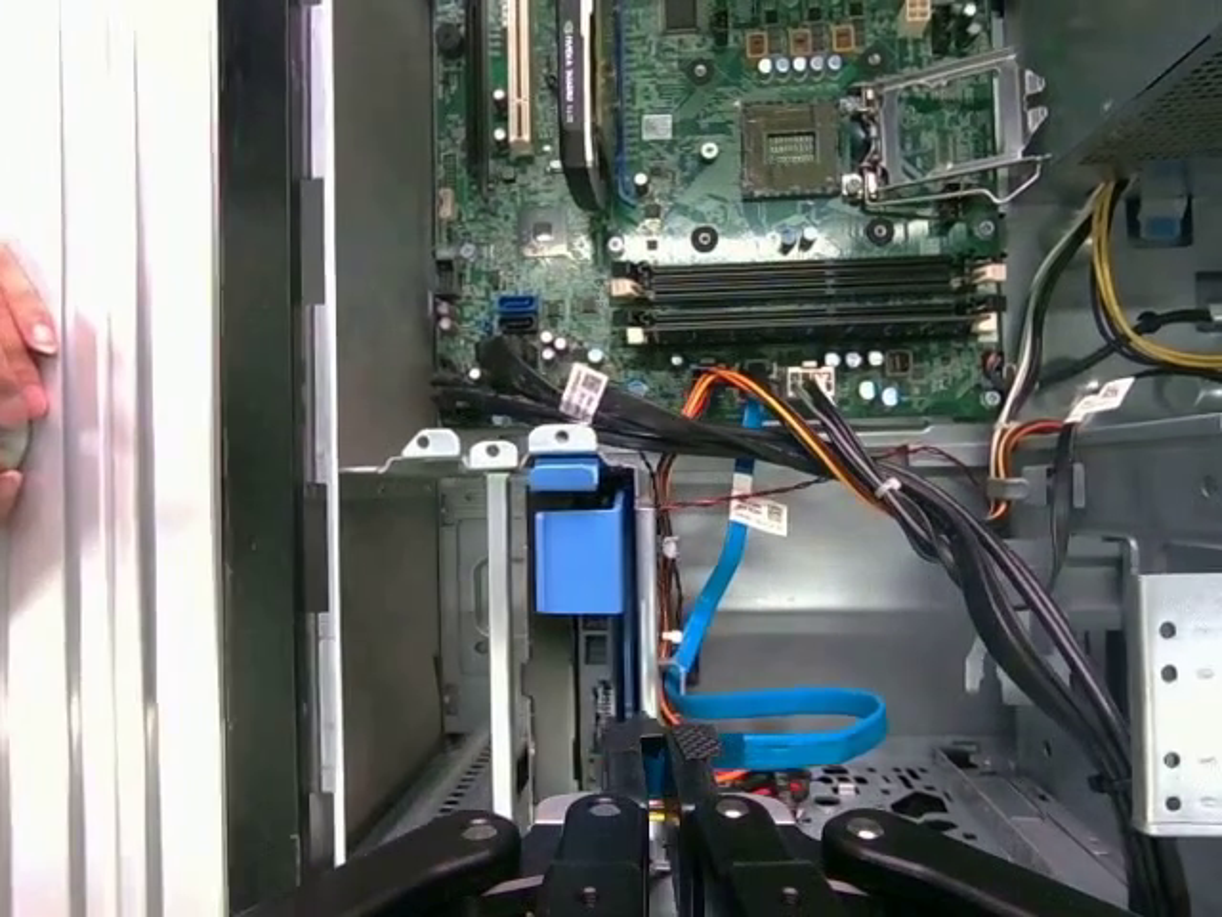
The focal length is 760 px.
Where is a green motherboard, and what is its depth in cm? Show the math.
Location: (728, 138)
Edges: (438, 210), (997, 210)
Apparent size = 997 - 438 = 559 px
True size ~ 24.3 cm
Depth = focal length * true size / apparent size = 760 * 24.3 / 559 = 33.0 cm
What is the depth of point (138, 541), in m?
0.373
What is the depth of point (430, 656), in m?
0.326
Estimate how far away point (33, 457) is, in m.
0.380
